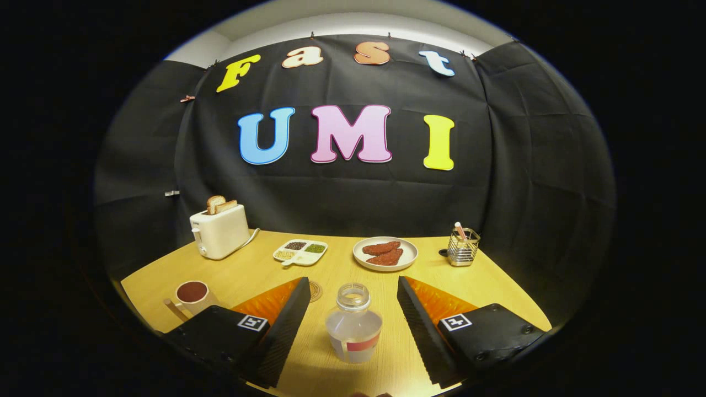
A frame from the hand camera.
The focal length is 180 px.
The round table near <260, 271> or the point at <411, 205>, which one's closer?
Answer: The round table near <260, 271>
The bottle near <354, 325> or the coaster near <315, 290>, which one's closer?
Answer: The bottle
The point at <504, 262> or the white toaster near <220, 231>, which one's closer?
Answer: The white toaster near <220, 231>
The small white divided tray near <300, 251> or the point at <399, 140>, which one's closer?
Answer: The small white divided tray near <300, 251>
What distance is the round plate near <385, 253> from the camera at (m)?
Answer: 0.509 m
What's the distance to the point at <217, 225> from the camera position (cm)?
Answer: 44.2 cm
